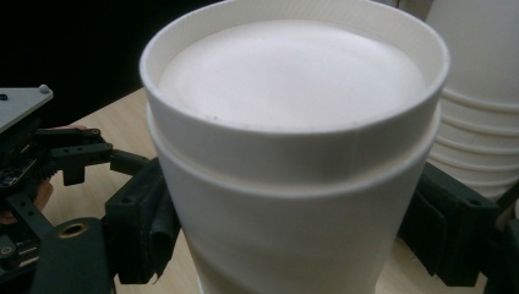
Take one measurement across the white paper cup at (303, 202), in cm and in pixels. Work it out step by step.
True size ≈ 5.4 cm
Edge pixels: (174, 202), (406, 203)
Size in the image = √((406 − 174)² + (203 − 202)²) = 232 px
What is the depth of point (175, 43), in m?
0.070
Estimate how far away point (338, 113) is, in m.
0.058
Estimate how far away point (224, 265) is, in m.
0.065
